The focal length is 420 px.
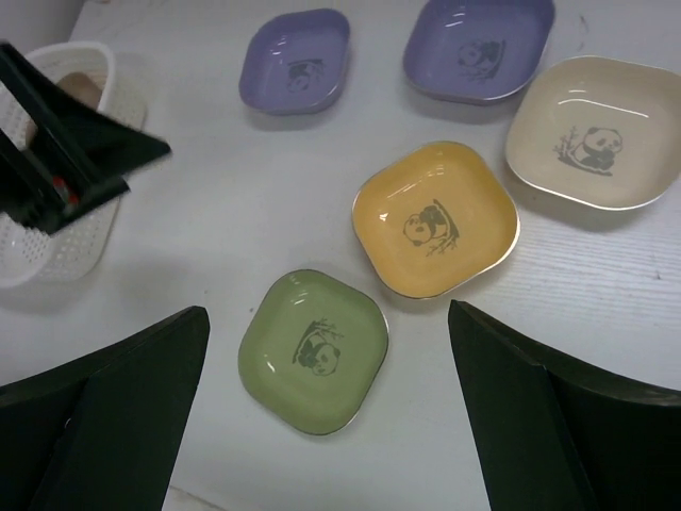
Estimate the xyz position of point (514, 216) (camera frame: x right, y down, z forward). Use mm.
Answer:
(155, -38, 378)

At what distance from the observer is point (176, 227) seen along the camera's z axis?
1.806ft

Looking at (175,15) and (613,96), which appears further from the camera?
(175,15)

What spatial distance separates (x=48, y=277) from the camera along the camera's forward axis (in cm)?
52.3

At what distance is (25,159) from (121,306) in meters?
0.315

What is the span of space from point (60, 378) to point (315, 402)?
35.8cm

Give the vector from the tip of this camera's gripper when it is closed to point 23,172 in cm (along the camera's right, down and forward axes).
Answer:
(-20.1, -7.5, 12.0)

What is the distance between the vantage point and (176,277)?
528mm

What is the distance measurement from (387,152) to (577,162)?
0.629 ft

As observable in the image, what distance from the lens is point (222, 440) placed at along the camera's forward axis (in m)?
0.450

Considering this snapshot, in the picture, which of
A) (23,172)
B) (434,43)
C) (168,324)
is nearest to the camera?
(168,324)

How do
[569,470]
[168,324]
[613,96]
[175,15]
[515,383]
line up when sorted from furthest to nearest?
[175,15] > [613,96] > [168,324] > [515,383] > [569,470]

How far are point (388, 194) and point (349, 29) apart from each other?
0.218m

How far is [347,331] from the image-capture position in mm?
427

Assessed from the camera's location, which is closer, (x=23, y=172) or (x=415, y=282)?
(x=23, y=172)

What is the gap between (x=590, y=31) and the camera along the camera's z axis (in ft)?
1.427

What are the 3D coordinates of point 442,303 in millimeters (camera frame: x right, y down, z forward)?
(97, 44, 411)

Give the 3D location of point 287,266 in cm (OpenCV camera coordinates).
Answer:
(-6.2, 0.9, 47.9)

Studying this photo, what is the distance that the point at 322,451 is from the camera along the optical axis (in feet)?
1.350

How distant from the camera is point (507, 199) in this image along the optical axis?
1.264 ft

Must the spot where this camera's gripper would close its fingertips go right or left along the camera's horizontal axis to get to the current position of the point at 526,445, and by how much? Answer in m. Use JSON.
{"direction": "right", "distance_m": 0.044}

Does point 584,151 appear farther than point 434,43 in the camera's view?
No

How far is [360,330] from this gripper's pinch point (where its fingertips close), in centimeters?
27.8

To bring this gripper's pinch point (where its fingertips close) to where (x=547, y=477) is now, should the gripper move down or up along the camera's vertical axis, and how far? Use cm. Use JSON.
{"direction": "down", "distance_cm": 2.2}

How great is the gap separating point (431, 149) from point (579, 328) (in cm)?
21.6

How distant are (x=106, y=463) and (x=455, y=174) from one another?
401 millimetres

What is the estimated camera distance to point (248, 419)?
44.6 centimetres
